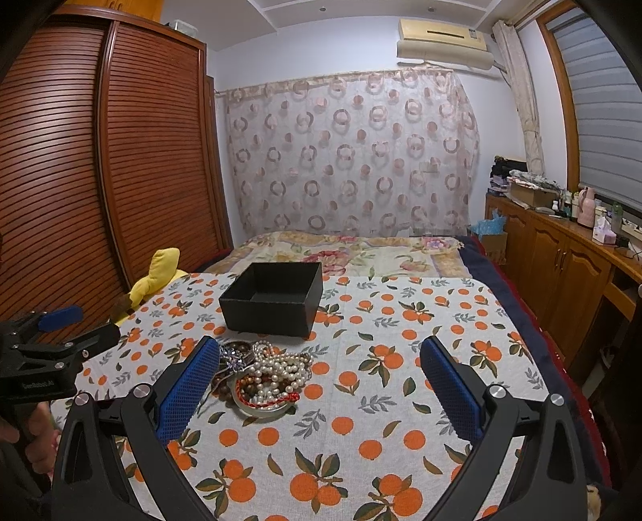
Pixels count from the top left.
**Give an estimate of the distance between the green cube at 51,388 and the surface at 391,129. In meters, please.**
not in this picture

**Is there a black box in this image? Reply YES or NO.**
YES

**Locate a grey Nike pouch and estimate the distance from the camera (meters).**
no grey Nike pouch in view

**At what distance from the camera does the orange-print cloth at 360,404 appear in meters?**
0.23

